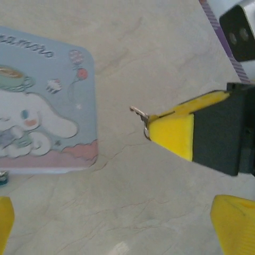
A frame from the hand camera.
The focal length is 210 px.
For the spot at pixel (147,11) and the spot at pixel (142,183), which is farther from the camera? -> spot at pixel (147,11)
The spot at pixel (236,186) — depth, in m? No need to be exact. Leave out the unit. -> 0.41
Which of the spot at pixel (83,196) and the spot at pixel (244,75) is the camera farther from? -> spot at pixel (244,75)
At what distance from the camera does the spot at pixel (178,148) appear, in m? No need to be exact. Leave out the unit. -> 0.16
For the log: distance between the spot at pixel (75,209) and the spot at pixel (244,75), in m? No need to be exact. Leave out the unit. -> 0.57
